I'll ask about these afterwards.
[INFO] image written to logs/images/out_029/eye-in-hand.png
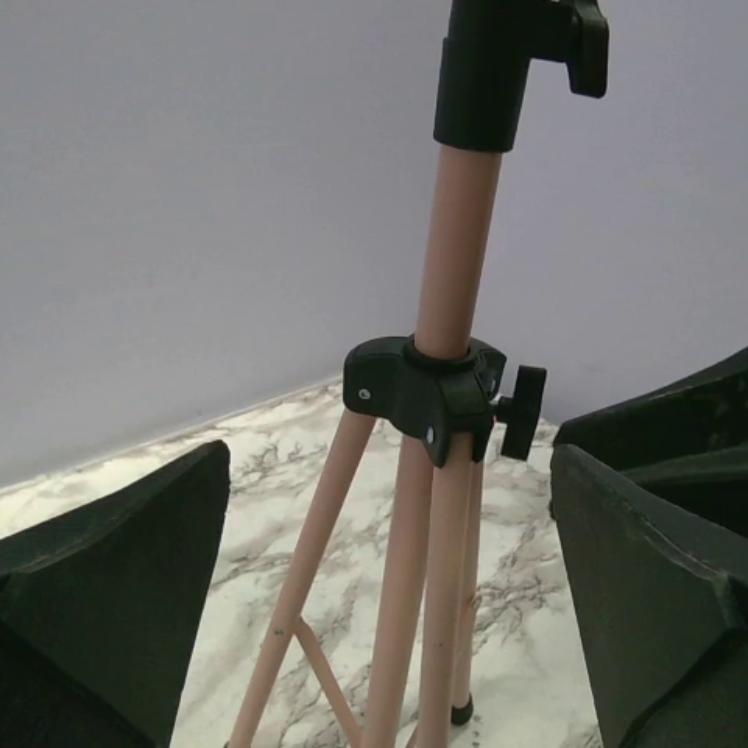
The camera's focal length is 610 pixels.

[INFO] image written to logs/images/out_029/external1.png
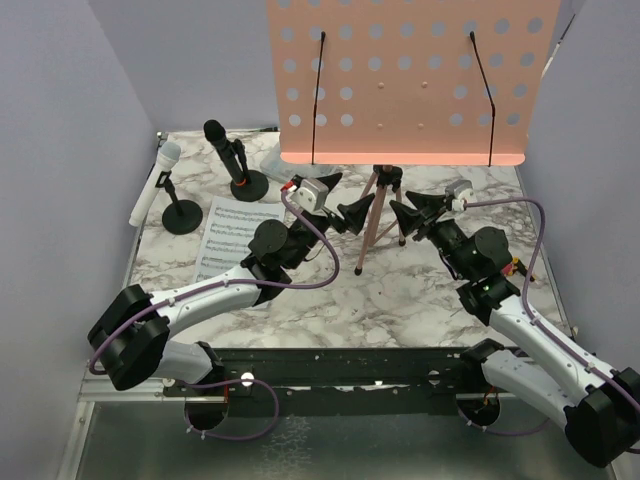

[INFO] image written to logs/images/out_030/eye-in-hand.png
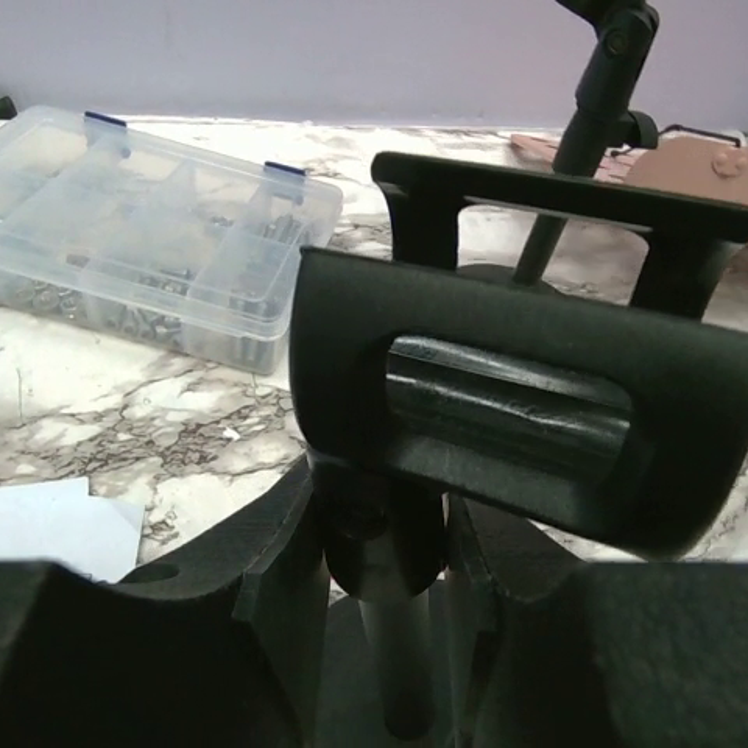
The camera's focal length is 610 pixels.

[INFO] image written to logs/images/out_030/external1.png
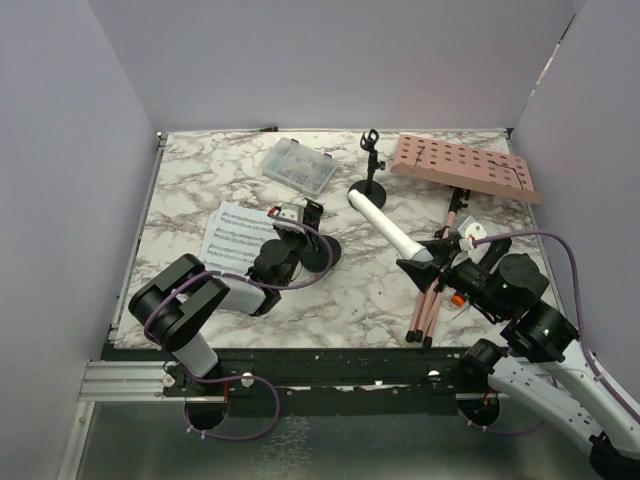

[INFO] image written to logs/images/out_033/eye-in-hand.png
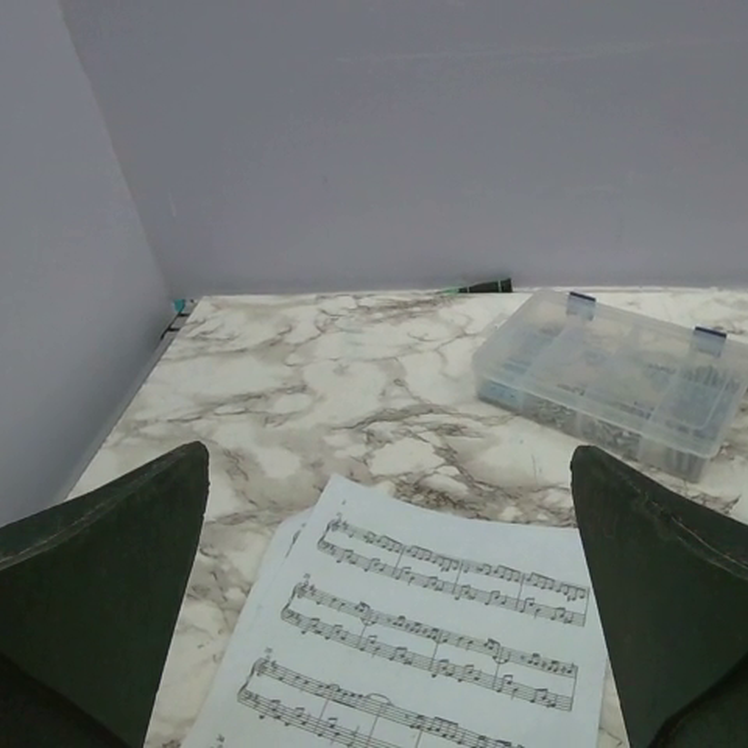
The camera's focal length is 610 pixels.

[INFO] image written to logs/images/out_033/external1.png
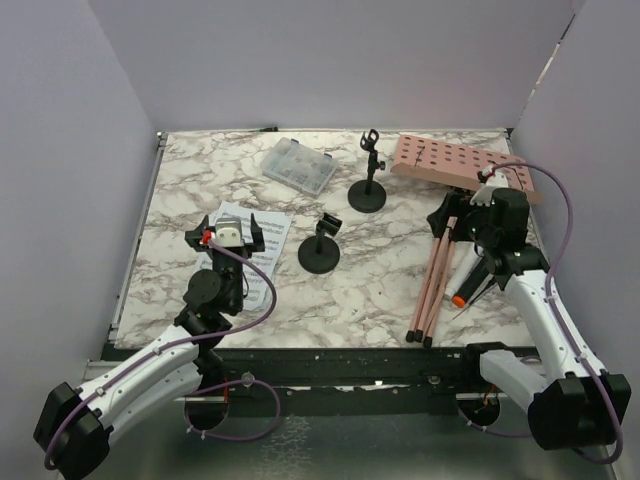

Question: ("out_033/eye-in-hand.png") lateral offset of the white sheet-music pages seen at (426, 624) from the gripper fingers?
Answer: 0.013 metres to the right

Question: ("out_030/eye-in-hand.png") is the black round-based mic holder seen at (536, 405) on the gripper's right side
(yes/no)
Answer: yes

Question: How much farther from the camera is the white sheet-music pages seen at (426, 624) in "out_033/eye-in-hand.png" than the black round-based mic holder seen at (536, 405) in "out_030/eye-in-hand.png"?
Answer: 0.300 metres

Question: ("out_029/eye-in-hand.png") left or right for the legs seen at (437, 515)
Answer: right

